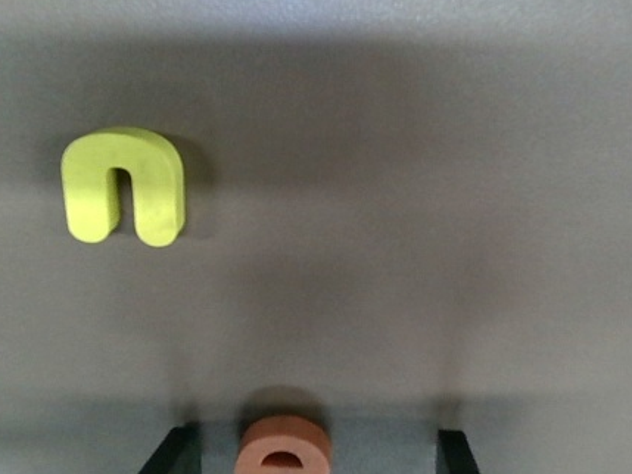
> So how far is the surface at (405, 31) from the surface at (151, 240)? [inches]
3 in
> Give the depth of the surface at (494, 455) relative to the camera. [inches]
6 in
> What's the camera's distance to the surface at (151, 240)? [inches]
5 in
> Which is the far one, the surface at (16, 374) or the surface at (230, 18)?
the surface at (16, 374)
